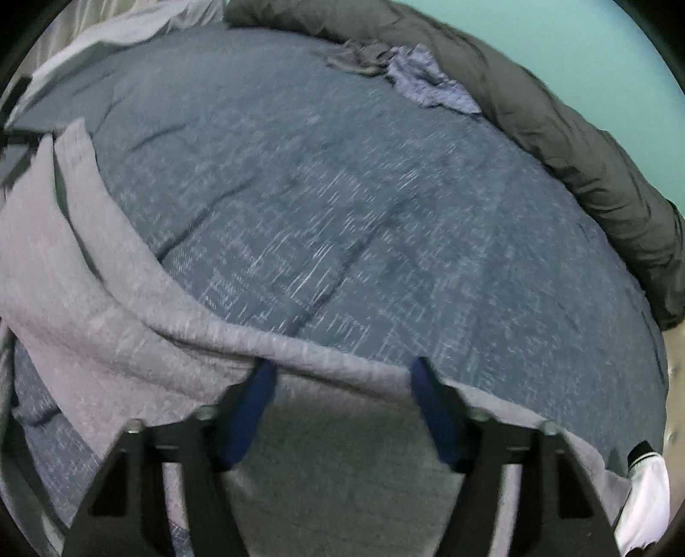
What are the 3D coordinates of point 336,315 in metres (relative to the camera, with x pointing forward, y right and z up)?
(0.162, -0.003, -0.014)

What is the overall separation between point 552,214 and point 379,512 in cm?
46.5

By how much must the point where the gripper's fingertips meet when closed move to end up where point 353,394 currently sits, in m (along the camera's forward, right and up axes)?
(0.006, 0.005, -0.018)

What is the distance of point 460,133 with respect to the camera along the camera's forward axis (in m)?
0.343

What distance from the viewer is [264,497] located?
0.103m

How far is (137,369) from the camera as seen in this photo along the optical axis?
10.7 centimetres

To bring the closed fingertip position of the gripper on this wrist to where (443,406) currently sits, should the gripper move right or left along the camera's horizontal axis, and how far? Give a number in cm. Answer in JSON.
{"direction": "right", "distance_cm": 3.4}

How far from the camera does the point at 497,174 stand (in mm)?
311

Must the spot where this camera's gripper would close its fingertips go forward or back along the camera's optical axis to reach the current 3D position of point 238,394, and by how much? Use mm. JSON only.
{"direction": "back", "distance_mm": 44}

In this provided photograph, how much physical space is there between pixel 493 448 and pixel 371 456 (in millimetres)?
88

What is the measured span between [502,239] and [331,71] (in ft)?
1.319

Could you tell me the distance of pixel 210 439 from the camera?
64mm

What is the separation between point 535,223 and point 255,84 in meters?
0.445

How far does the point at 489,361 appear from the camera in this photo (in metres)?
0.175

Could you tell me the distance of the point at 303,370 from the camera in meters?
0.126

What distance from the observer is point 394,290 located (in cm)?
18.0

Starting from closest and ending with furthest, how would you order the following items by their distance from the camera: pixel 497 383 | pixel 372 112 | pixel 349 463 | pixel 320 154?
pixel 349 463 < pixel 497 383 < pixel 320 154 < pixel 372 112

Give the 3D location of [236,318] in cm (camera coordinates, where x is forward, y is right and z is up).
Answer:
(14.5, -6.2, -1.4)

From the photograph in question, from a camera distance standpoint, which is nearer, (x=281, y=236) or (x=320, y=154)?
(x=281, y=236)

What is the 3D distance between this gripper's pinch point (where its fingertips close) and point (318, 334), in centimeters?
3.2

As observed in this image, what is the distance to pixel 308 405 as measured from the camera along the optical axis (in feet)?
0.422

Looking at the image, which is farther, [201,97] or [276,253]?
[201,97]

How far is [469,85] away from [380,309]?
0.558m

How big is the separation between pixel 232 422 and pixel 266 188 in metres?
0.176

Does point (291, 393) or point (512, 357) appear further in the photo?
point (512, 357)

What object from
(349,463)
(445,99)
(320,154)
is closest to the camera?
(349,463)

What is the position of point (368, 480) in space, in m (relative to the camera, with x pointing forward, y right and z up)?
(0.120, 0.015, -0.104)
